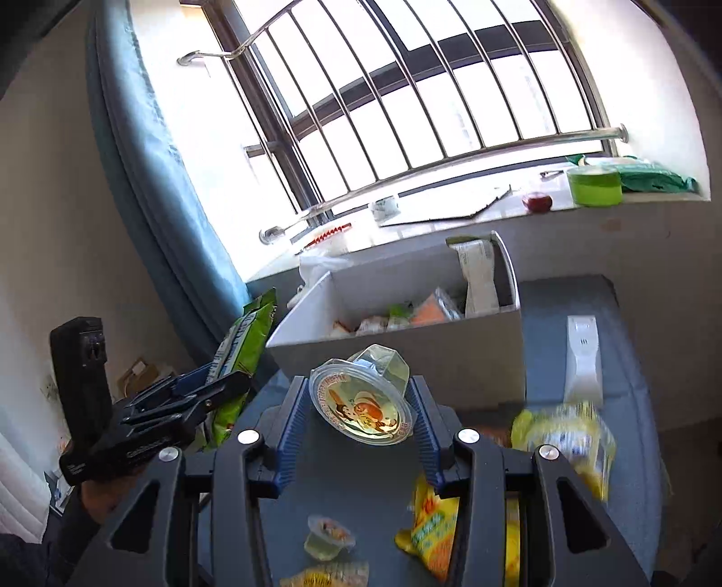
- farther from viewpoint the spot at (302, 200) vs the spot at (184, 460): the spot at (302, 200)
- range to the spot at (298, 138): 94.6 centimeters
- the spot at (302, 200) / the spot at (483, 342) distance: 103.0 centimeters
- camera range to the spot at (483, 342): 21.8 centimeters
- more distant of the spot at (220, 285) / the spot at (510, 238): the spot at (220, 285)
